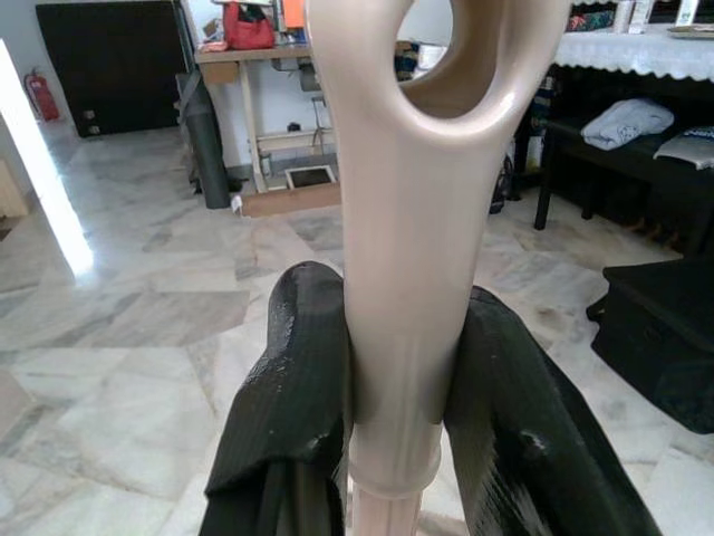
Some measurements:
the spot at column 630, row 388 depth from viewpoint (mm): 1107
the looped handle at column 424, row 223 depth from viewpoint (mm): 62
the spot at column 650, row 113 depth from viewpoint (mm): 1395
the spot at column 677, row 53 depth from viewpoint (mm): 1272
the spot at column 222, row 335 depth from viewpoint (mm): 1338
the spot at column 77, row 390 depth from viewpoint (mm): 1164
